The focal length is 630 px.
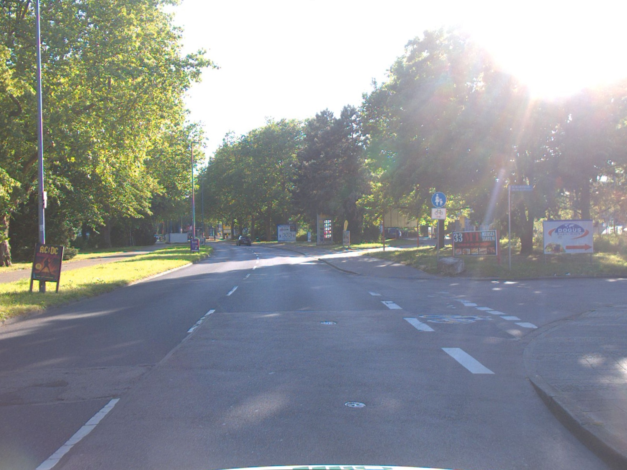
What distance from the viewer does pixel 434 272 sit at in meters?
23.8

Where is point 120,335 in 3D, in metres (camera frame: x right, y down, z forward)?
(-3.13, 1.55, 10.24)

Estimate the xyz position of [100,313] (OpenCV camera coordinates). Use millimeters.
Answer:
(-4546, 1594, 13470)

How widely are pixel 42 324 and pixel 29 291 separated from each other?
5268mm

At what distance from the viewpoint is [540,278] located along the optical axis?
21.5 metres

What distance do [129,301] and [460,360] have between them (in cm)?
1061

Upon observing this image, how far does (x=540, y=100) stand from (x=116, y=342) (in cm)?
2219

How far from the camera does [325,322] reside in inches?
440

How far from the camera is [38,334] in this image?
10696 mm

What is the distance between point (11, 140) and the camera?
22053 mm

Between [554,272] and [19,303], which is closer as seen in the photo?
[19,303]

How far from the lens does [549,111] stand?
86.9 ft

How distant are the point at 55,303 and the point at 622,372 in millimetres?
12200

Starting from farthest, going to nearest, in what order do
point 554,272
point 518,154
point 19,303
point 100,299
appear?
1. point 518,154
2. point 554,272
3. point 100,299
4. point 19,303

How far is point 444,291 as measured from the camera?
55.1 feet

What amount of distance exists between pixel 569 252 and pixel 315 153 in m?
57.0

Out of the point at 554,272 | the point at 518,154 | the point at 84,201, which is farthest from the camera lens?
the point at 84,201

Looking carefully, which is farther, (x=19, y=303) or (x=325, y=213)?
(x=325, y=213)

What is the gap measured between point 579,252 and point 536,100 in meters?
6.00

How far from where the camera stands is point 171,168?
2741 inches

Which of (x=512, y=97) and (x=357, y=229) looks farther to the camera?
(x=357, y=229)

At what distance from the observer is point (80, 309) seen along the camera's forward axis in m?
14.2

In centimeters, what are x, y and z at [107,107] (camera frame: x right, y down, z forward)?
(-1106, -654, 3390)
